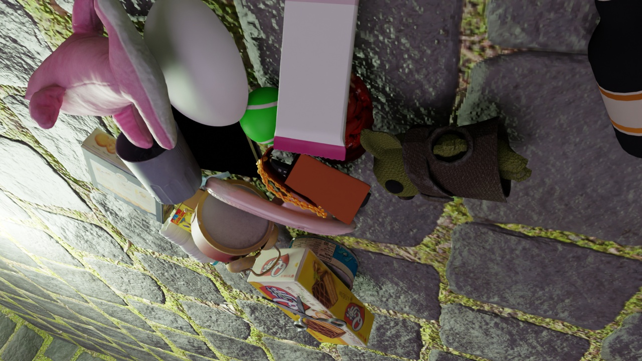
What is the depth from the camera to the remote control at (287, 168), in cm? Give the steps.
Opposite edges: (269, 158), (370, 196)
Actual size across the view ≈ 15.0 cm
Apparent size = sqrt((370 - 269)^2 + (196 - 158)^2) = 108 px
Focal length ≈ 460 px
Distance = focal length * actual size / apparent size = 460 * 15.0 / 108 = 63.9 cm
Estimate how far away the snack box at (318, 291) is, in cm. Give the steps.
Opposite edges: (263, 251), (364, 346)
Actual size across the view ≈ 23.9 cm
Apparent size = sqrt((364 - 263)^2 + (346 - 251)^2) = 139 px
Distance = focal length * actual size / apparent size = 460 * 23.9 / 139 = 79.1 cm
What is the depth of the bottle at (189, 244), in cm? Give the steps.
Opposite edges: (163, 224), (213, 262)
Actual size across the view ≈ 12.6 cm
Apparent size = sqrt((213 - 163)^2 + (262 - 224)^2) = 63 px
Distance = focal length * actual size / apparent size = 460 * 12.6 / 63 = 92.0 cm
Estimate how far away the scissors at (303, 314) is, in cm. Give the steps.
Opposite edges: (263, 298), (346, 324)
Actual size across the view ≈ 14.3 cm
Apparent size = sqrt((346 - 263)^2 + (324 - 298)^2) = 87 px
Distance = focal length * actual size / apparent size = 460 * 14.3 / 87 = 75.6 cm
